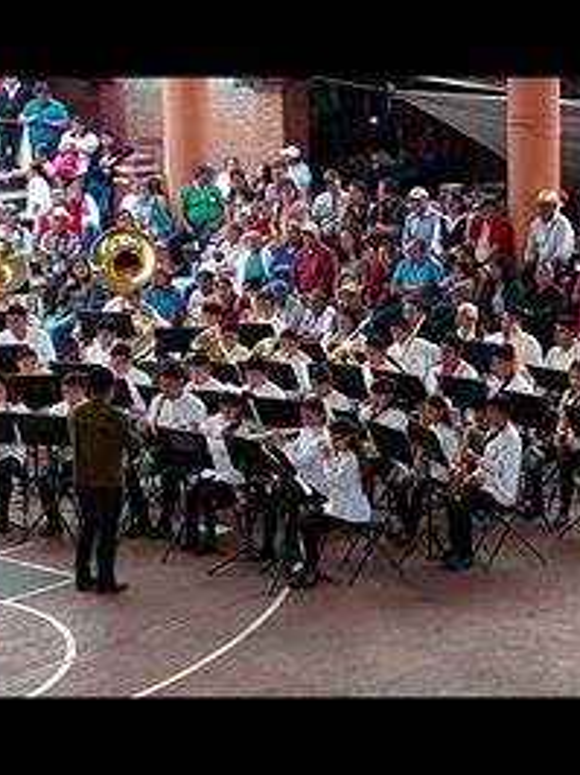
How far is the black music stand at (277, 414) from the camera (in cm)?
1618.8
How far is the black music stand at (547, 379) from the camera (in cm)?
1745.3
